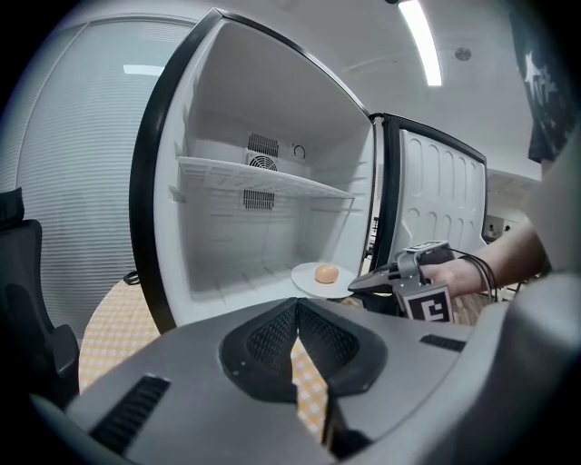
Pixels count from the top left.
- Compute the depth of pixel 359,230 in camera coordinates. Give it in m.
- 0.33 metres.
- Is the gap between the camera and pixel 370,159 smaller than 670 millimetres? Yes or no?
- Yes.
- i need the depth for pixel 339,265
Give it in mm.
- 374 millimetres.
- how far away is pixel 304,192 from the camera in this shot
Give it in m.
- 0.33 metres.
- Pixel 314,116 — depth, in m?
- 0.27 metres.
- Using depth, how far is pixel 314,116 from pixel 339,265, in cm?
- 40 centimetres.
